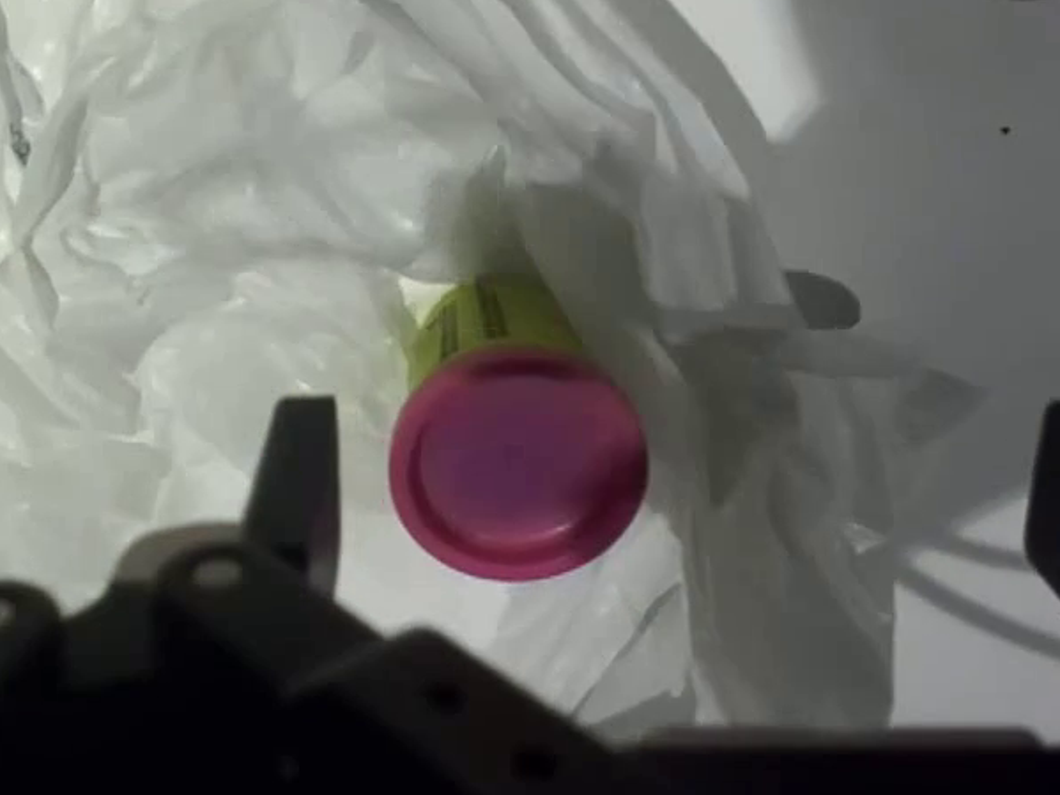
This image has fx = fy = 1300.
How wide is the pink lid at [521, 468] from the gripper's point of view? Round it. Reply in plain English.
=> The breadth of the pink lid at [521, 468] is about 5 cm.
